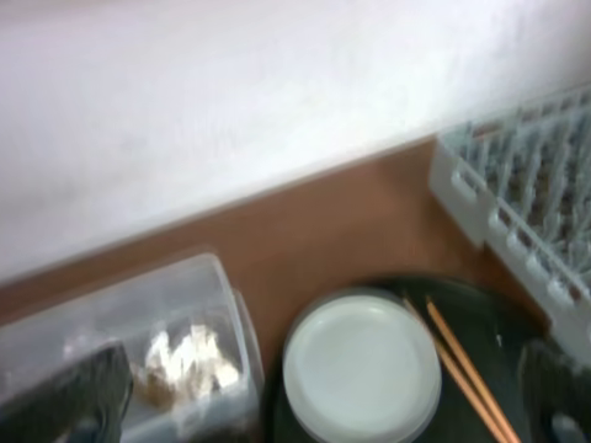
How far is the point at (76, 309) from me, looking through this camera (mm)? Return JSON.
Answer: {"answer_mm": 525}
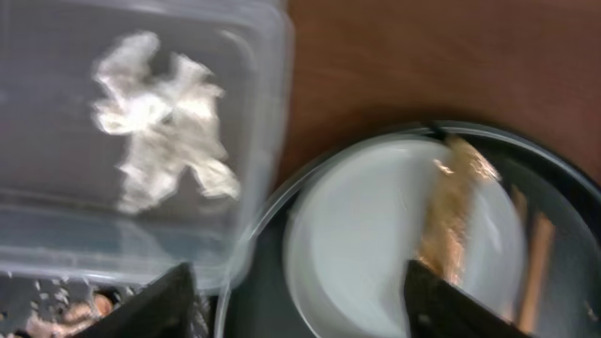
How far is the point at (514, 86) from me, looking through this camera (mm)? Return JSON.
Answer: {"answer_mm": 263}
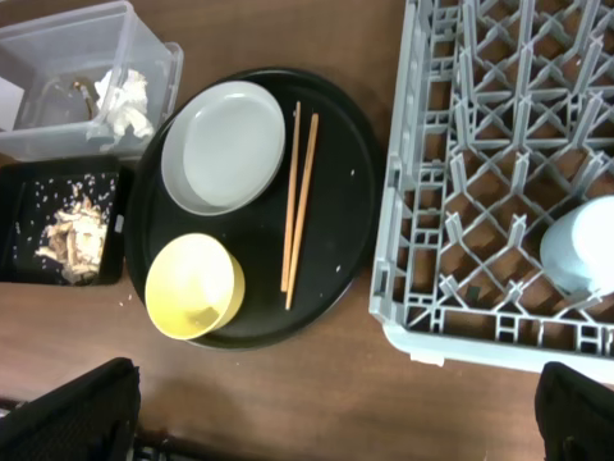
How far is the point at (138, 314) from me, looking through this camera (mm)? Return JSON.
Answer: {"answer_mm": 564}
